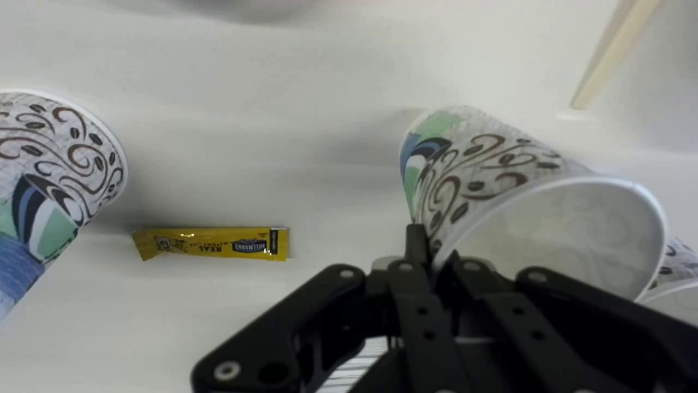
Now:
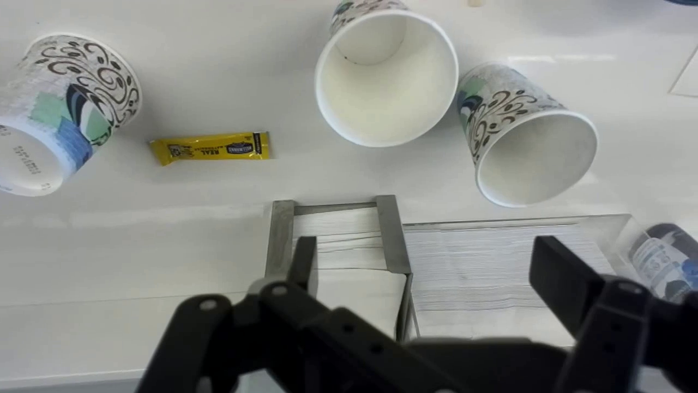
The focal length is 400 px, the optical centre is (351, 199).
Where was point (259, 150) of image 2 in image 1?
[275, 250]
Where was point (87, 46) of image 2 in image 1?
[57, 112]
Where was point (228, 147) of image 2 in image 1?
[234, 244]
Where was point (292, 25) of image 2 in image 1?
[346, 108]
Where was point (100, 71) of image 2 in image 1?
[72, 150]
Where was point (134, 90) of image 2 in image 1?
[118, 170]
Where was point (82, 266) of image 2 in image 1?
[18, 363]
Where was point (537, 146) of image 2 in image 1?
hidden
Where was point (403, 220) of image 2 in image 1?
hidden
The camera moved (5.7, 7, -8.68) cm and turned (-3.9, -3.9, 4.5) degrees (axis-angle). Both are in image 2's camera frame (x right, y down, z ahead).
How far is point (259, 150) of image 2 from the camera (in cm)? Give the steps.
Same point in image 1: (275, 250)
Lens distortion: small
Corrected for the turn = (275, 250) rotated by (3.9, 3.9, -4.5) degrees = (306, 227)
Parallax in y = 227 - 150 = 77 px
Pixels from centre = 227 - 199 = 28 px
Depth = (focal length * move down - pixels from centre * move ahead) / parallax = (400 * 7 - 28 * (-8.68)) / 77 = (2800 - (-243.04)) / 77 = 3043.04 / 77 = 39.5 cm
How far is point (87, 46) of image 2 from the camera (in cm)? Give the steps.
Same point in image 1: (57, 112)
Lens distortion: small
Corrected for the turn = (57, 112) rotated by (3.9, 3.9, -4.5) degrees = (86, 110)
Parallax in y = 110 - 46 = 64 px
Pixels from centre = 110 - 199 = -89 px
Depth = (focal length * move down - pixels from centre * move ahead) / parallax = (400 * 7 - (-89) * (-8.68)) / 64 = (2800 - 772.52) / 64 = 2027.48 / 64 = 31.7 cm
